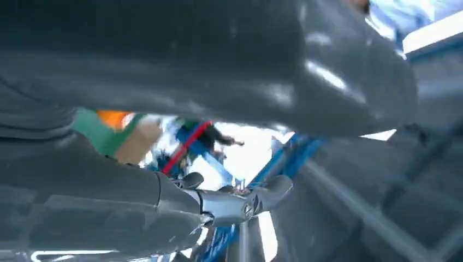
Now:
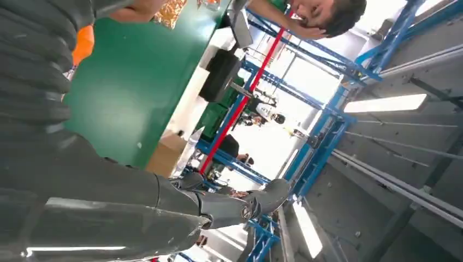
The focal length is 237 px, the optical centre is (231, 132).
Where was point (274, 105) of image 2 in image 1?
hidden
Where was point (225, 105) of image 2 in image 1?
hidden
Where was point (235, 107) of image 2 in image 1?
hidden
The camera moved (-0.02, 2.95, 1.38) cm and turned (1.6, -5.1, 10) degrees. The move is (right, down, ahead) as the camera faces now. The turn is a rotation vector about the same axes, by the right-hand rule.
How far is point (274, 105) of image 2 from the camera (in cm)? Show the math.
Match in image 1: hidden, so can't triangulate
Depth ~ 389.8 cm
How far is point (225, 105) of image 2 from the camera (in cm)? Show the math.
Match in image 1: hidden, so can't triangulate
Depth ~ 260.1 cm
